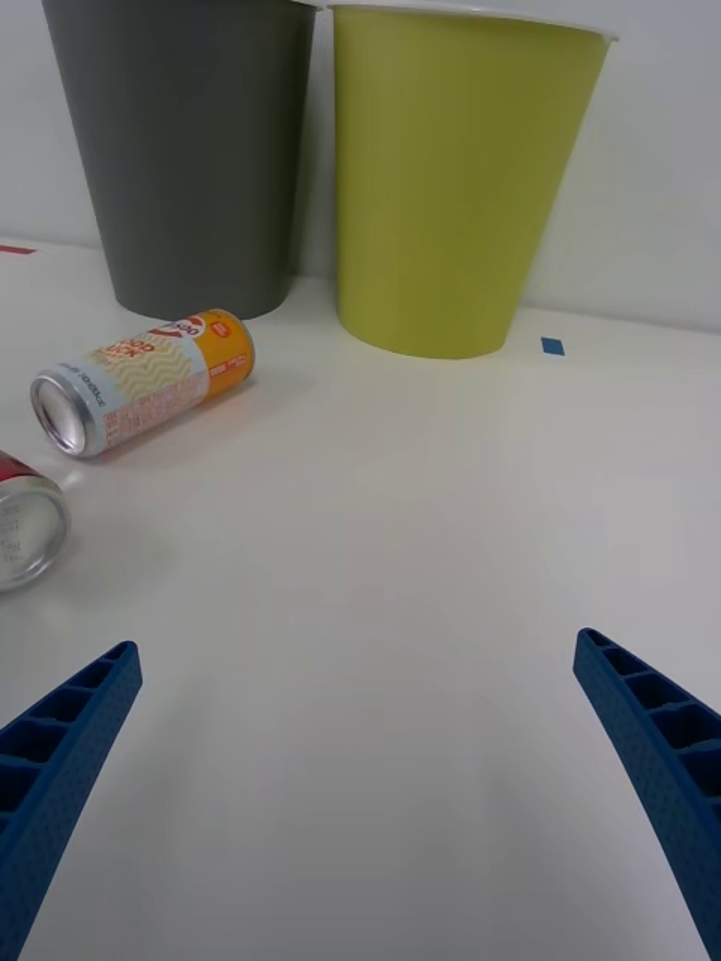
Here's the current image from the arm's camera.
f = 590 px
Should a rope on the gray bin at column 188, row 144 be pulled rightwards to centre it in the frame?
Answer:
yes
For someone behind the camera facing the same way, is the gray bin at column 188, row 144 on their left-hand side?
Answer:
yes
